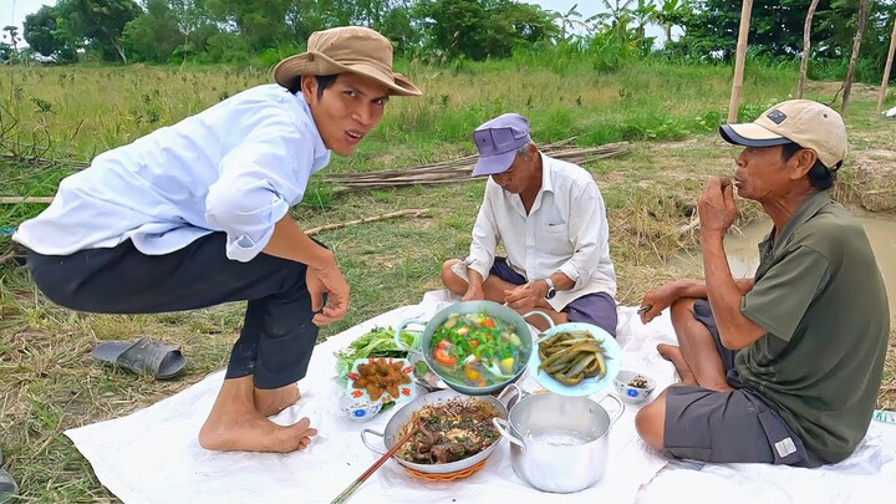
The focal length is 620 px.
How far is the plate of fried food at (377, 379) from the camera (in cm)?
262.9
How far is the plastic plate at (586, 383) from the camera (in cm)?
234.2
